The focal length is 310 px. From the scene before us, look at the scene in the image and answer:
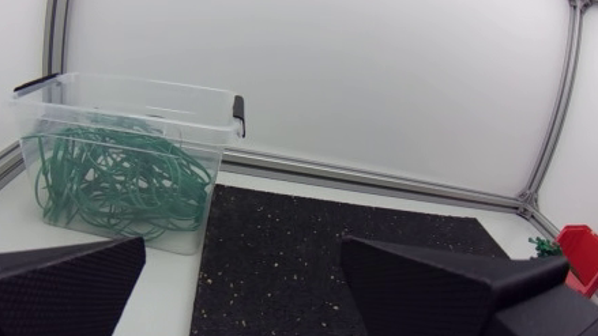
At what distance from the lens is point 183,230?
334 mm

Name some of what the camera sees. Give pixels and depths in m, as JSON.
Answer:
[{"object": "bin", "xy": [126, 158], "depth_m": 0.277}]

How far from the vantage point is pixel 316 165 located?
641mm

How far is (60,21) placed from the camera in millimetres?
408

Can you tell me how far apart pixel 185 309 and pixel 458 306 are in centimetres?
29.1

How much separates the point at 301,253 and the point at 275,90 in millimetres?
330

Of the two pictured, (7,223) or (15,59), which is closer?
(7,223)

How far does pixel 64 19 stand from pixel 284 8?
1.426 feet

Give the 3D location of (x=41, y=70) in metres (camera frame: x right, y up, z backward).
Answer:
(-0.496, 0.197, -0.428)

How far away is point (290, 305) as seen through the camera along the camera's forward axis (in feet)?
1.024

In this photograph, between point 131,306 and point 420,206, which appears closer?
point 131,306

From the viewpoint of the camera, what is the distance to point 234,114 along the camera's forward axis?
0.315 meters

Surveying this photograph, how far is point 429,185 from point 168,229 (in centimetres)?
60.9

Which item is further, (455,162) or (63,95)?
(455,162)

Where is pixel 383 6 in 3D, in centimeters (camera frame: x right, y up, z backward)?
(18.3, 32.1, -54.9)

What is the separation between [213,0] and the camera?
496 mm

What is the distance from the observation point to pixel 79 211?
0.993ft

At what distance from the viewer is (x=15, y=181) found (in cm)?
34.5
